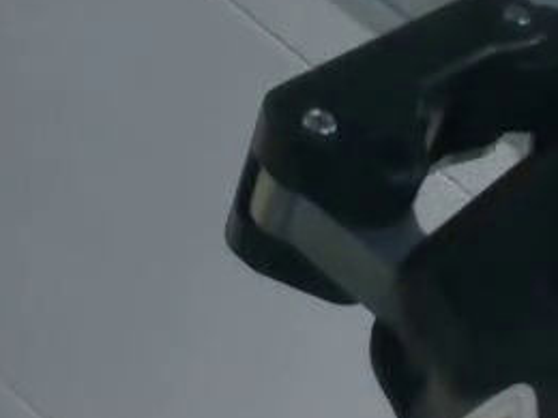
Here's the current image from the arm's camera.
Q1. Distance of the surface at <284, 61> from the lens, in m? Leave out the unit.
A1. 1.183

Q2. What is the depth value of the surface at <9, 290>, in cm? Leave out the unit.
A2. 122.4

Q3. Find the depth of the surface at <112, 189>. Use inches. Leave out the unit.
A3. 47.7

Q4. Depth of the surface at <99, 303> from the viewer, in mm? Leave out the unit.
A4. 1208

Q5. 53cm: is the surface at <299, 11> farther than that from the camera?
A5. yes

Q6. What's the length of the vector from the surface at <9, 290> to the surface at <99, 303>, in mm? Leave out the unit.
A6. 83

